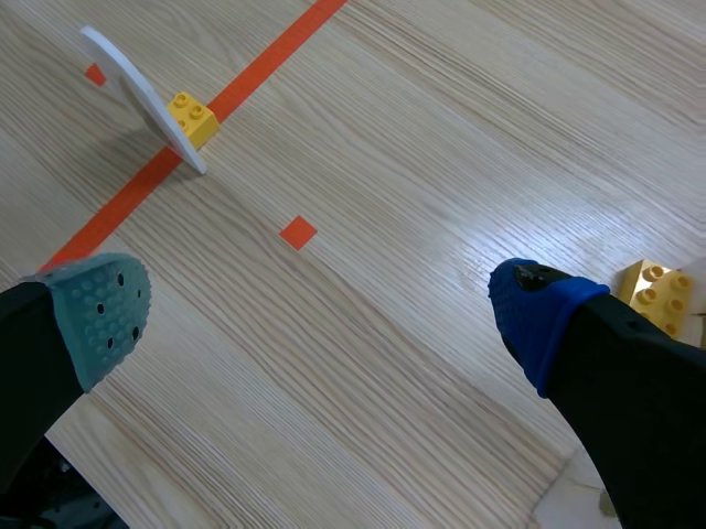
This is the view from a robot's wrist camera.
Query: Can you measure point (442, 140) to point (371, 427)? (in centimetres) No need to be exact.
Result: 21
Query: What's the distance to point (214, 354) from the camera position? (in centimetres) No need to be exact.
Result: 29
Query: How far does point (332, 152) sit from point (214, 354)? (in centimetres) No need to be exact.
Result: 17
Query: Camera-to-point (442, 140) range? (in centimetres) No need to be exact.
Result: 32
